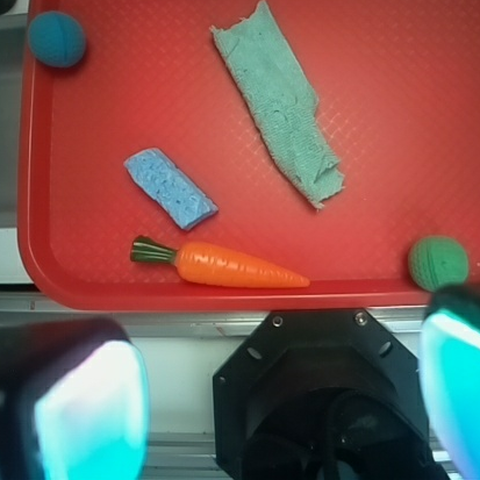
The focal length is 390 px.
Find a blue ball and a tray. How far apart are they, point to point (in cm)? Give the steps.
Blue ball: pixel (58, 38), depth: about 27.2 cm
Tray: pixel (456, 97), depth: about 30.6 cm
Difference across the image: about 30.8 cm
Depth difference = 30.6 - 27.2 = 3.4 cm
Straight-line distance = sqrt(difference across the image^2 + depth difference^2) = sqrt(30.8^2 + 3.4^2) = 31.0 cm
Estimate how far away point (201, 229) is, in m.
0.29
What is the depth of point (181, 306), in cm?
27.8
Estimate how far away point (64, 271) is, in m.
0.29
